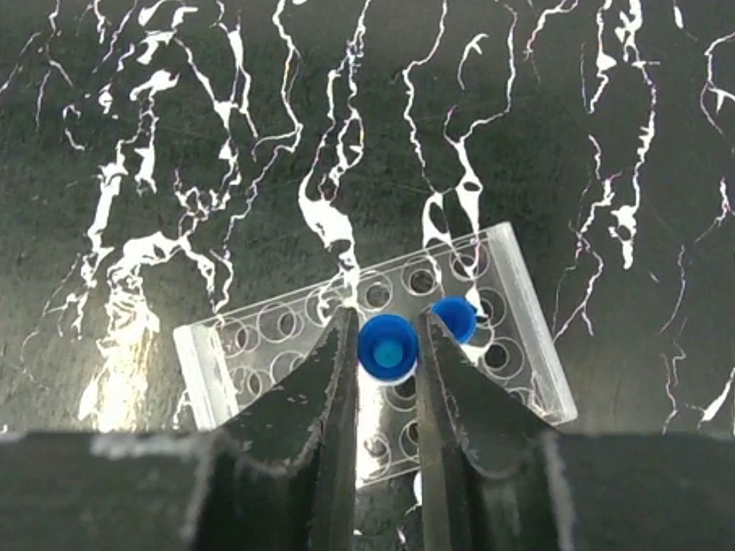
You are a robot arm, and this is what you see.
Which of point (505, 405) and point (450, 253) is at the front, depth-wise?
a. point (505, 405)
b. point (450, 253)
a.
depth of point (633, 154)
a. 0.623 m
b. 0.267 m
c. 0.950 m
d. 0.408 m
b.
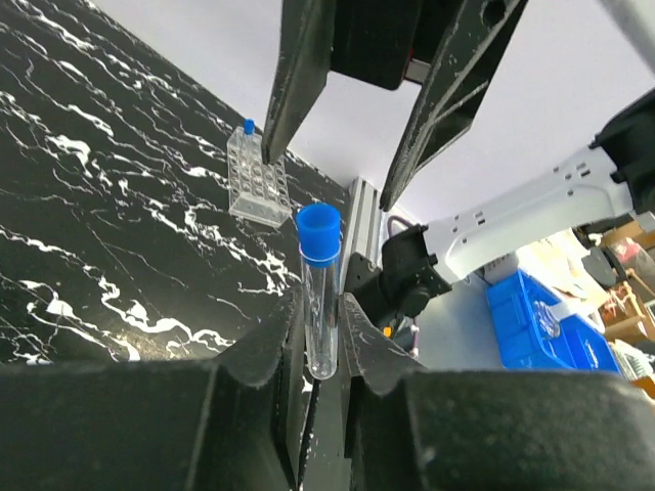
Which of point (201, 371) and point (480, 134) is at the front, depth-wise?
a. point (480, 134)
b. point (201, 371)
b.
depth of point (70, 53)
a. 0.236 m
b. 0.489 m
b.
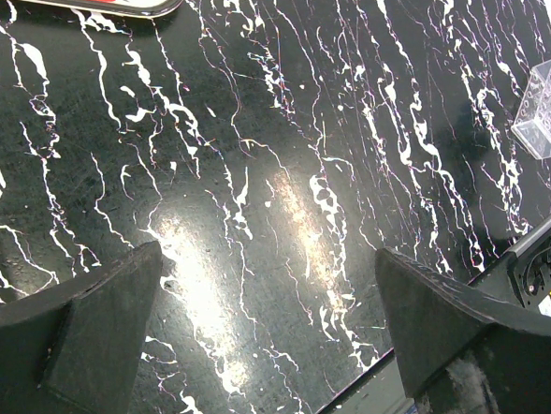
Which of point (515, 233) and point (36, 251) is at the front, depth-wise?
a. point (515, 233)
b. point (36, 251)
b.
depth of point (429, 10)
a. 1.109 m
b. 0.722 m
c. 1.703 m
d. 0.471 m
d.
